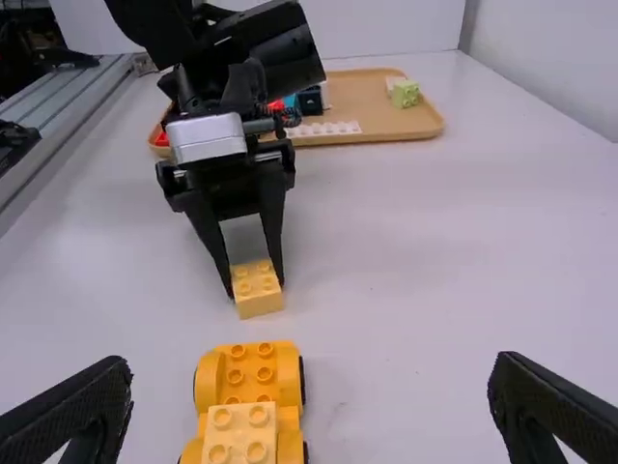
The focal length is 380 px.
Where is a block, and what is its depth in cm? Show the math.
Location: (256, 287)
Edge pixels: (251, 263), (262, 314)
Apparent span = sqrt((262 - 251)**2 + (314 - 263)**2) = 52 px
Actual span ~ 3.8 cm
Distance from the camera = focal length * actual span / apparent span = 380 * 3.8 / 52 = 27.8 cm
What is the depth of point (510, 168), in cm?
41.0
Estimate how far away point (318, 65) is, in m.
0.297
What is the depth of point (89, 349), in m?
0.252
